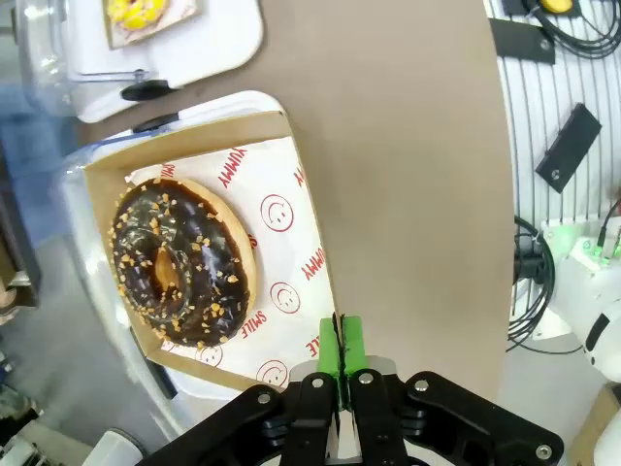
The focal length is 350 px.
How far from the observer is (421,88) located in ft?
1.161

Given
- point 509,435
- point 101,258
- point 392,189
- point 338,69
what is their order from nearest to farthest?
point 509,435
point 101,258
point 338,69
point 392,189

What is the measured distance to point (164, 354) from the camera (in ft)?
0.670

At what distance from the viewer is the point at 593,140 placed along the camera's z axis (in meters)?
0.427

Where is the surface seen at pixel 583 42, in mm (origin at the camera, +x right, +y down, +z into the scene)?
(428, -305, 363)

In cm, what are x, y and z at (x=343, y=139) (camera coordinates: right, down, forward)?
(3.8, -11.2, 39.1)

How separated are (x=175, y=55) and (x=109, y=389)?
106.46 inches

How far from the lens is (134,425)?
2343mm

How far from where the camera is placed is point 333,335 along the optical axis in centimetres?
13.3

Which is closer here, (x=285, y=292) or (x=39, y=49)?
(x=285, y=292)

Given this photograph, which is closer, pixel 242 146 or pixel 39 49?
pixel 242 146

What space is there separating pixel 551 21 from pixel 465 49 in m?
0.246

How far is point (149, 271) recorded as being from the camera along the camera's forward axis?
0.162m

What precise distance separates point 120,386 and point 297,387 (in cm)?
268.8

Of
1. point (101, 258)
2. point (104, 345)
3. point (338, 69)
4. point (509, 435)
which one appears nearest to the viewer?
point (509, 435)

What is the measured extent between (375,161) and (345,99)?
79mm

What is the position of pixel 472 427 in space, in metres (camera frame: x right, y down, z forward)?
(0.044, 0.051, 0.079)

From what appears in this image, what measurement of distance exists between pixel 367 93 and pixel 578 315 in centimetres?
46.2

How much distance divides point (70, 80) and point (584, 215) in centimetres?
85.9

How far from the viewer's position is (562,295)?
0.486 meters

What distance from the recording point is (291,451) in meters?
0.076

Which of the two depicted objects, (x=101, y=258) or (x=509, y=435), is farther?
(x=101, y=258)

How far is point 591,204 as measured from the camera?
0.475m
